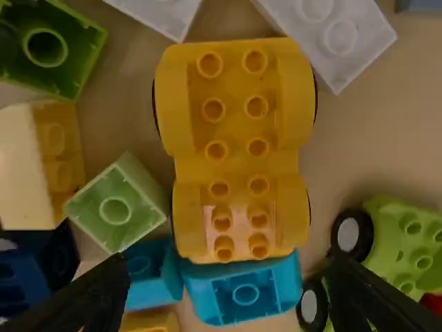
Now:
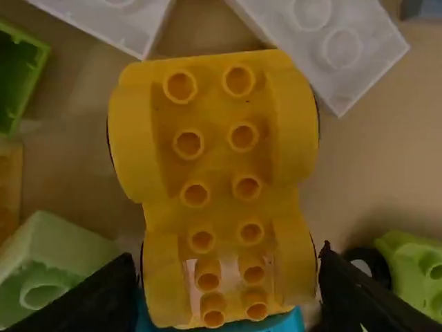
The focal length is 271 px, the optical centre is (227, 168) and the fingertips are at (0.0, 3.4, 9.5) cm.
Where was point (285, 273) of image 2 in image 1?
[284, 223]
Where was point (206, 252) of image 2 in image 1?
[222, 200]
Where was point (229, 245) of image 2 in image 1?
[240, 195]
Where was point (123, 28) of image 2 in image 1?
[166, 17]
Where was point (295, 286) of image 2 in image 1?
[292, 234]
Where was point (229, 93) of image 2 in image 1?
[247, 71]
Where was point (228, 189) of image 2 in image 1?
[242, 149]
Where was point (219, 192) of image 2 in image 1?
[235, 151]
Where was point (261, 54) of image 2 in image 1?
[274, 41]
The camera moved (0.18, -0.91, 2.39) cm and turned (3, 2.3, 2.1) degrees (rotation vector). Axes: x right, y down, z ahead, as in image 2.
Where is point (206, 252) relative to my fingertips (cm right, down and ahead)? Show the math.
Same point in image 1: (222, 200)
Lens distortion: small
Corrected for the turn = (222, 200) rotated by (-3, -2.3, -2.1) degrees = (212, 215)
Shift in y = 215 − 252 = -37 px
Pixels from centre = 215 − 168 = 47 px
Depth = (focal length × move down − pixels from centre × move ahead) ÷ shift = (271 × (-0.91) − 47 × 2.39) ÷ (-37) = (-246.61 − 112.33) ÷ (-37) = -358.94 ÷ (-37) = 9.7 cm
Right of the camera = (x − centre x) × depth ÷ focal length = (206 − 227) × 9.7 ÷ 271 = -0.8 cm
Down from the camera = (y − centre y) × depth ÷ focal length = (252 − 168) × 9.7 ÷ 271 = 3.0 cm
Offset = (right, down, depth) − fingertips = (-0.8, 3.0, 9.7) − (0.0, 3.4, 9.5) = (-0.8, -0.4, 0.2) cm
Between the fingers? yes
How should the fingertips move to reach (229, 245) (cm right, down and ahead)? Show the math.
Same point in image 1: (240, 195)
Lens distortion: small
Corrected for the turn = (240, 195) rotated by (-3, -2.3, -2.1) degrees = (230, 209)
Shift in y = 209 − 245 = -36 px
Pixels from centre = 209 − 168 = 41 px
Depth = (focal length × move down − pixels from centre × move ahead) ÷ shift = (271 × (-0.91) − 41 × 2.39) ÷ (-36) = (-246.61 − 97.99) ÷ (-36) = -344.6 ÷ (-36) = 9.6 cm
Right of the camera = (x − centre x) × depth ÷ focal length = (229 − 227) × 9.6 ÷ 271 = 0.1 cm
Down from the camera = (y − centre y) × depth ÷ focal length = (245 − 168) × 9.6 ÷ 271 = 2.7 cm
Offset = (right, down, depth) − fingertips = (0.1, 2.7, 9.6) − (0.0, 3.4, 9.5) = (0.1, -0.7, 0.1) cm
Between the fingers? yes
